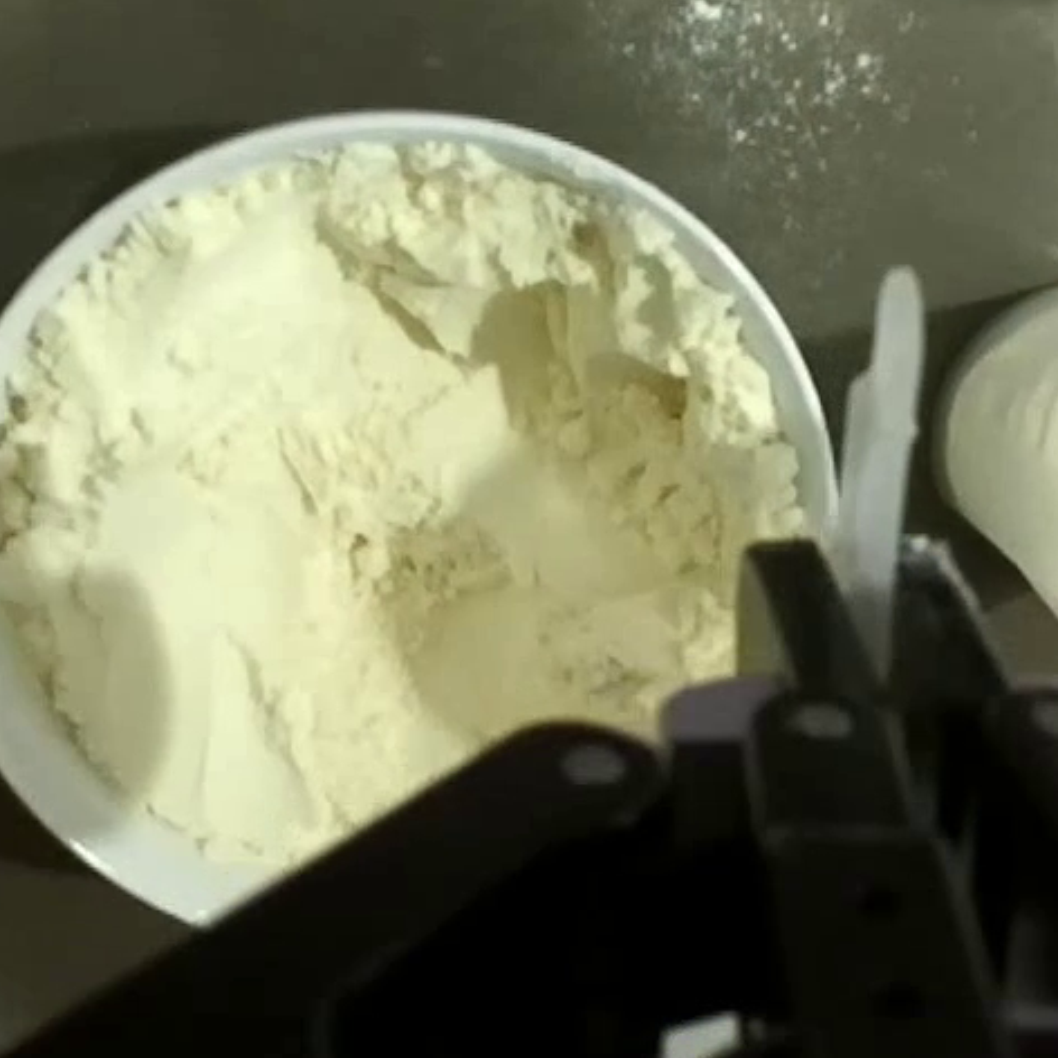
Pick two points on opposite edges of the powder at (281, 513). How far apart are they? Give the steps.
Actual size ≈ 14.0 cm
Opposite edges: (10, 614), (741, 343)
Size in the image = √((741 - 10)² + (614 - 343)²) = 780 px
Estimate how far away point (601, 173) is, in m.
0.28
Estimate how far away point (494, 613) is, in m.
0.34
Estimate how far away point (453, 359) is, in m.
0.34
